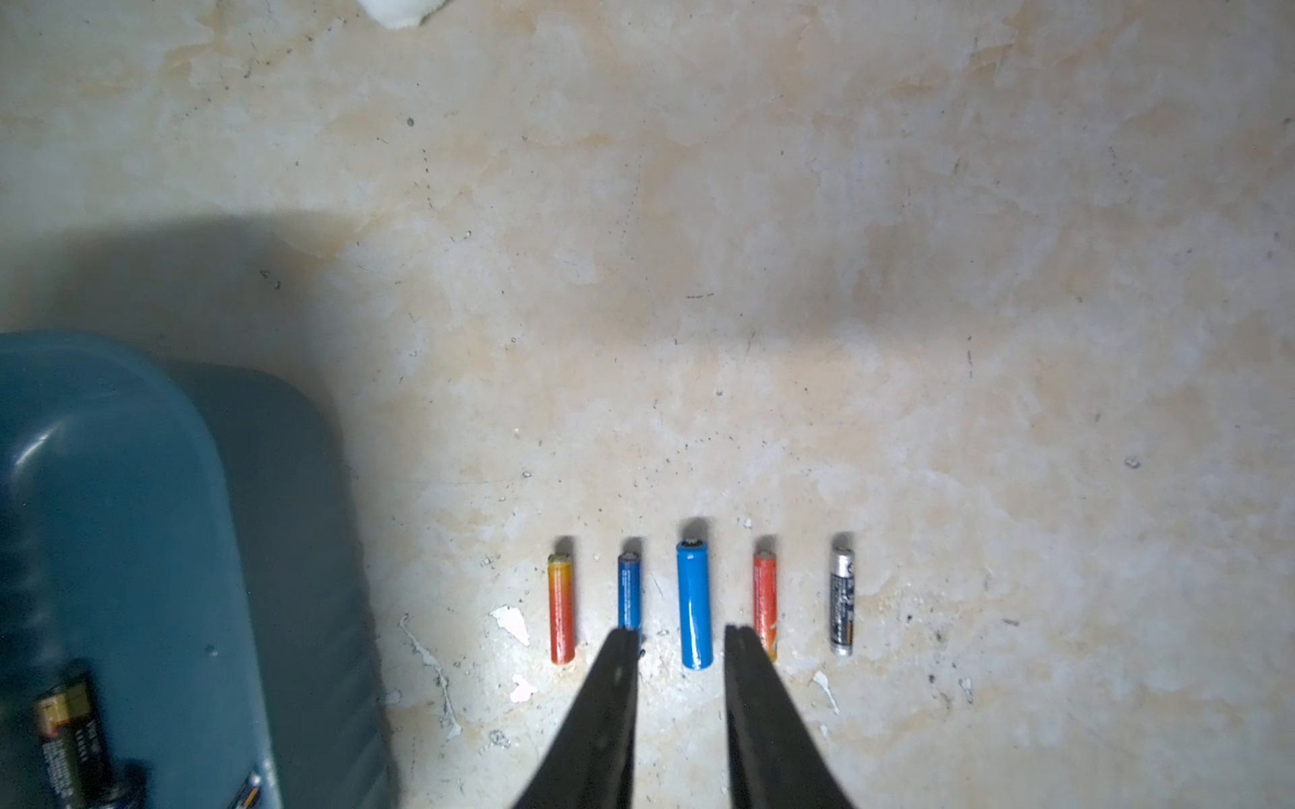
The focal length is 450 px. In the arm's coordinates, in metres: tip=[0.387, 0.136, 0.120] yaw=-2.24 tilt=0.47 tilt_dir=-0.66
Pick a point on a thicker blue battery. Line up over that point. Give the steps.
Thicker blue battery: at (695, 577)
Spot straight below the gripper: (662, 521)
Error right in the picture ≈ 0.014 m
Error up in the picture ≈ -0.019 m
Picture right, in the arm's axes = (cos(yaw), sin(yaw)) = (cos(-2.24), sin(-2.24)) = (-0.620, -0.784)
Picture up, in the arm's axes = (-sin(yaw), cos(yaw)) = (0.784, -0.620)
Move = error right × picture right + error up × picture up = 0.014 × (-0.620, -0.784) + (-0.019) × (0.784, -0.620) = (-0.024, 0.001) m
New position = tip + move = (0.387, 0.136) + (-0.024, 0.001) = (0.363, 0.137) m
Distance to move = √((-0.024)² + 0.001²) = 0.024 m
Lined up already (within 0.02 m)? 0.024 ≥ 0.02, so no
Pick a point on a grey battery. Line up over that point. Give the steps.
Grey battery: at (843, 557)
Spot straight below the gripper: (662, 521)
Error right in the picture ≈ 0.079 m
Error up in the picture ≈ -0.013 m
Picture right, in the arm's axes = (cos(yaw), sin(yaw)) = (cos(-2.24), sin(-2.24)) = (-0.620, -0.784)
Picture up, in the arm's axes = (-sin(yaw), cos(yaw)) = (0.784, -0.620)
Move = error right × picture right + error up × picture up = 0.079 × (-0.620, -0.784) + (-0.013) × (0.784, -0.620) = (-0.059, -0.054) m
New position = tip + move = (0.387, 0.136) + (-0.059, -0.054) = (0.328, 0.082) m
Distance to move = √((-0.059)² + (-0.054)²) = 0.080 m
Lined up already (within 0.02 m)? 0.080 ≥ 0.02, so no
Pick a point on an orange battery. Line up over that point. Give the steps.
Orange battery: at (560, 563)
Spot straight below the gripper: (662, 521)
Error right in the picture ≈ -0.043 m
Error up in the picture ≈ -0.015 m
Picture right, in the arm's axes = (cos(yaw), sin(yaw)) = (cos(-2.24), sin(-2.24)) = (-0.620, -0.784)
Picture up, in the arm's axes = (-sin(yaw), cos(yaw)) = (0.784, -0.620)
Move = error right × picture right + error up × picture up = -0.043 × (-0.620, -0.784) + (-0.015) × (0.784, -0.620) = (0.015, 0.043) m
New position = tip + move = (0.387, 0.136) + (0.015, 0.043) = (0.402, 0.179) m
Distance to move = √(0.015² + 0.043²) = 0.046 m
Lined up already (within 0.02 m)? 0.046 ≥ 0.02, so no
